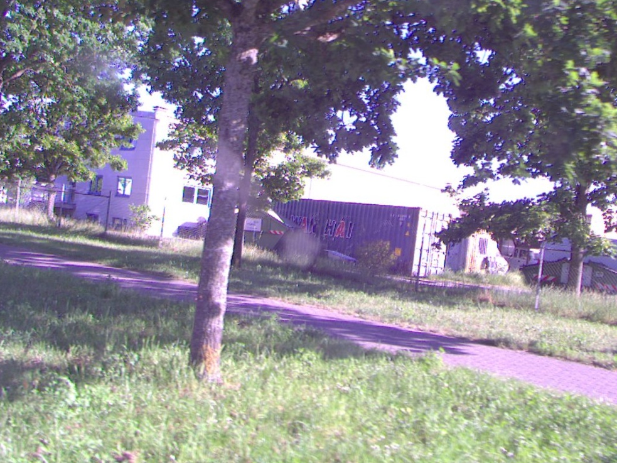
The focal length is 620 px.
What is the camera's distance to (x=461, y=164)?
15.2 meters

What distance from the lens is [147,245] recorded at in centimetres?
2266

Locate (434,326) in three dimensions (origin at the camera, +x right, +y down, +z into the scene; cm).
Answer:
(201, 145, 969)

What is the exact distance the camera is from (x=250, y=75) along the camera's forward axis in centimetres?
524

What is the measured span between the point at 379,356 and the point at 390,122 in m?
2.62

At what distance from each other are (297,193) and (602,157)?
1840 cm

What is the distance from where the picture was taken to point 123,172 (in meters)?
39.0

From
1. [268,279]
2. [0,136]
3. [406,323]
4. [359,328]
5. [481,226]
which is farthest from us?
[0,136]

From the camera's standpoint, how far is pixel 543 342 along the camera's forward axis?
8.72 m

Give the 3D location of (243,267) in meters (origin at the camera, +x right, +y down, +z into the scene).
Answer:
(-1.74, 0.95, 17.30)

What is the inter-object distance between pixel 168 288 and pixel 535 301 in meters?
8.72

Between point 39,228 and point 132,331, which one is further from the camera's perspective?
point 39,228

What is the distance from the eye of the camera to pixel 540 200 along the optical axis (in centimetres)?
1608

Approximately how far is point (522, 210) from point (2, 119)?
20.7 m

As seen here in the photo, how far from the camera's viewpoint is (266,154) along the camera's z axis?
21.9 m

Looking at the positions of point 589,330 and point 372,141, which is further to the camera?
point 589,330

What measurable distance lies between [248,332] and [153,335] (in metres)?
1.03

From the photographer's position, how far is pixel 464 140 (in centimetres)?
1524

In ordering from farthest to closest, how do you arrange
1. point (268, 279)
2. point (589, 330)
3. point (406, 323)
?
point (268, 279) → point (589, 330) → point (406, 323)

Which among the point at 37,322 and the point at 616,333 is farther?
the point at 616,333

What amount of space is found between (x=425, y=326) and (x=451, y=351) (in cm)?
177

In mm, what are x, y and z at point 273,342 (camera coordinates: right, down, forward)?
(-374, 1192, 6964)

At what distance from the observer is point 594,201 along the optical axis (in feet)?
50.8
